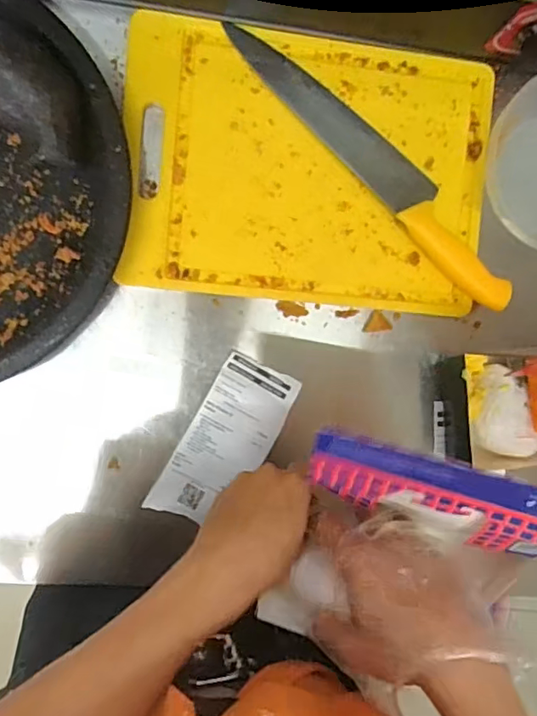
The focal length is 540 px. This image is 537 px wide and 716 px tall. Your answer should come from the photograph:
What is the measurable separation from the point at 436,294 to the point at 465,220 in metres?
0.080

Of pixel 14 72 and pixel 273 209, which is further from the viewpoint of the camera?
pixel 273 209

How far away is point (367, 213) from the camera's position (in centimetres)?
50.9

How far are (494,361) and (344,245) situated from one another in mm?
184

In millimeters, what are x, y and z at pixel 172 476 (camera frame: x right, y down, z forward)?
(-90, 111, 504)

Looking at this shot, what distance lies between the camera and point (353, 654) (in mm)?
337

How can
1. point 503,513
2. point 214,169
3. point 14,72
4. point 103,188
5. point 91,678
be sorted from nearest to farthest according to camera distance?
point 91,678, point 503,513, point 14,72, point 103,188, point 214,169

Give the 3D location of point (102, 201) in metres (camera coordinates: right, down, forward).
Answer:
(-0.140, -0.131, 0.452)

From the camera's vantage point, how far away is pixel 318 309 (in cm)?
52.7

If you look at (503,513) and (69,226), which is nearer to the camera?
(503,513)

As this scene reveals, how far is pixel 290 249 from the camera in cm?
50.4

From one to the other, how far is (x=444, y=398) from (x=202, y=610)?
12.84 inches

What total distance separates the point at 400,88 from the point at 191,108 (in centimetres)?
19.9

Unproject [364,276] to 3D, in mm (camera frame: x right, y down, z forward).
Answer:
(93, -79, 520)

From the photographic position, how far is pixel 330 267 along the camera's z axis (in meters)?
0.515

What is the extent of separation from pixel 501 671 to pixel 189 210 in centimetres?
42.1

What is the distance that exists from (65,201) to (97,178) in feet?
0.130

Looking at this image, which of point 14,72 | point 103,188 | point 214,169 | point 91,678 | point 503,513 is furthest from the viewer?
point 214,169

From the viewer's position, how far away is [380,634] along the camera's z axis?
0.324 metres

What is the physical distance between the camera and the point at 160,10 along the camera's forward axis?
0.485m

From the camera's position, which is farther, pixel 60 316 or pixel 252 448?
pixel 252 448

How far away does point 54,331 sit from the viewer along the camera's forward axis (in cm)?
44.4

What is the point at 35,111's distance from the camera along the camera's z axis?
409 millimetres
